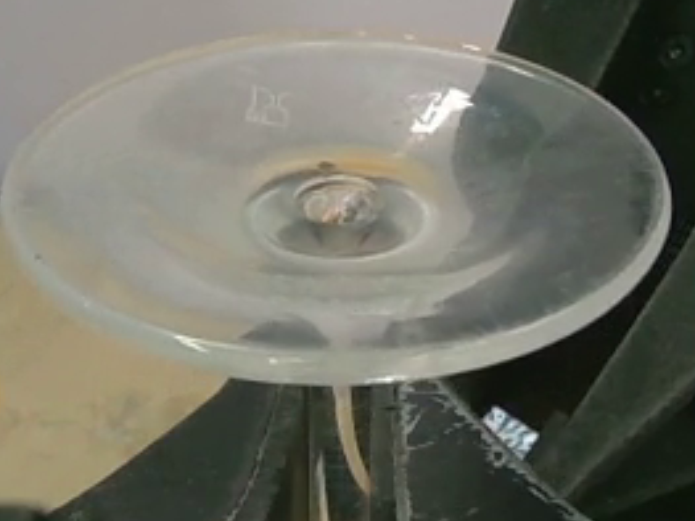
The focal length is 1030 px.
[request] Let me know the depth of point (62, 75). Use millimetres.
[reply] Around 863 mm.
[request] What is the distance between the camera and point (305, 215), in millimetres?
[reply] Around 112 mm.
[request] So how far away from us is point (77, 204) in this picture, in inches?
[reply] Around 4.3 in.
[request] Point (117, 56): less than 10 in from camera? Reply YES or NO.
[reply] NO.
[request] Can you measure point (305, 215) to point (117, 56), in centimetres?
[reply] Around 75.4 cm.
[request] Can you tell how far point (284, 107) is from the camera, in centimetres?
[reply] Around 12.9 cm.
